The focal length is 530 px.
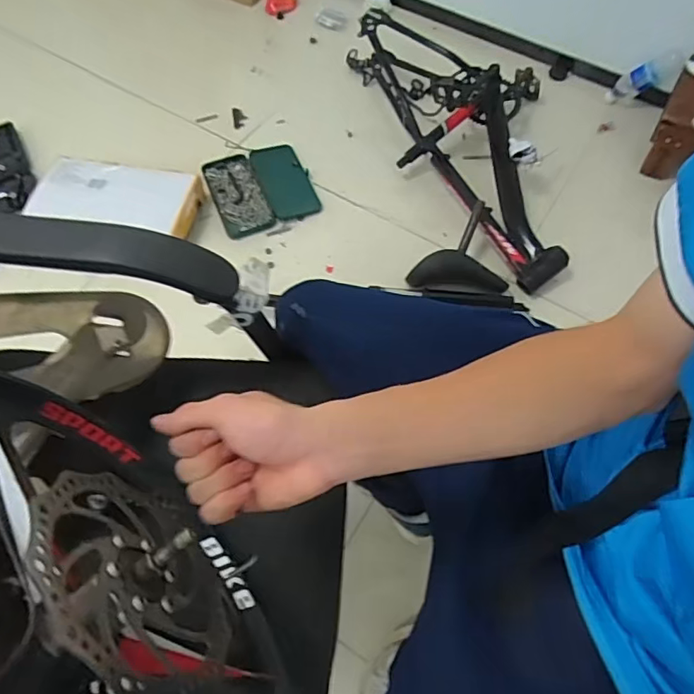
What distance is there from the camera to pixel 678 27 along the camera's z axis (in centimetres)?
127.8

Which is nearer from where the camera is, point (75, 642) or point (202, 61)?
point (75, 642)

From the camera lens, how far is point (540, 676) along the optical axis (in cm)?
50.5

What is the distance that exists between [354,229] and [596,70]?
89.2 centimetres

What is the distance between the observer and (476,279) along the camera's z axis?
1163mm

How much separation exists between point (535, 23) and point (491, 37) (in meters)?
0.227

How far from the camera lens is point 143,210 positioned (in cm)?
125.9

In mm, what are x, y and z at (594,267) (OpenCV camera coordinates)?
(600, -194, 1240)

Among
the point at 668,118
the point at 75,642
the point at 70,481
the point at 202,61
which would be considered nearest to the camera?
the point at 75,642

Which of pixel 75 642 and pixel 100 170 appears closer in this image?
pixel 75 642

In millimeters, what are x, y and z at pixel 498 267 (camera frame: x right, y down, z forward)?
(353, -187, 1203)

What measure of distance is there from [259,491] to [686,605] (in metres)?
0.281

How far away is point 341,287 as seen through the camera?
0.661 m

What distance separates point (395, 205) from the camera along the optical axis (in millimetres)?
1362

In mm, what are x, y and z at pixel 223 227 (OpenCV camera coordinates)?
(-295, -290, 1291)

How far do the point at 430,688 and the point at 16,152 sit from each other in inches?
57.46

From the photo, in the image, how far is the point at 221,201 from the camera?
1308 mm

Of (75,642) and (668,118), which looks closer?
(75,642)

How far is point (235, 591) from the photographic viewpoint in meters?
0.520

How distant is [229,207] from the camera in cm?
130.2

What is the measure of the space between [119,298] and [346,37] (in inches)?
51.95

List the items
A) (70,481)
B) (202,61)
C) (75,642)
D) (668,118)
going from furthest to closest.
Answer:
1. (202,61)
2. (668,118)
3. (70,481)
4. (75,642)

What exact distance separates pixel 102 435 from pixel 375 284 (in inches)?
31.41
